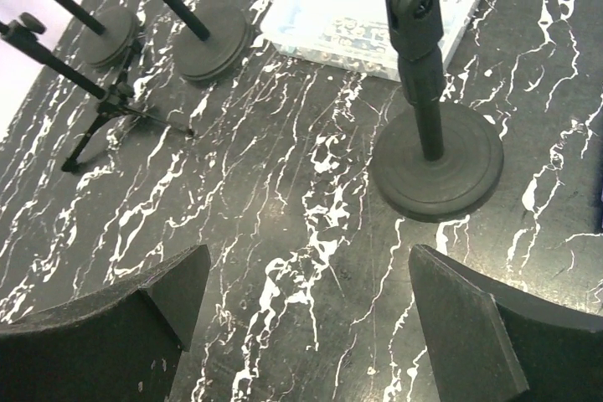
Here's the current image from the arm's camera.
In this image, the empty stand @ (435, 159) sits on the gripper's right.
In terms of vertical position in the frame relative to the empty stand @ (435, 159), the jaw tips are further down.
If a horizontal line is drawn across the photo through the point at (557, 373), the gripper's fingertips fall above it.
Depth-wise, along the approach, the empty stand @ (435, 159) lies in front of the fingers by 14.0 centimeters.
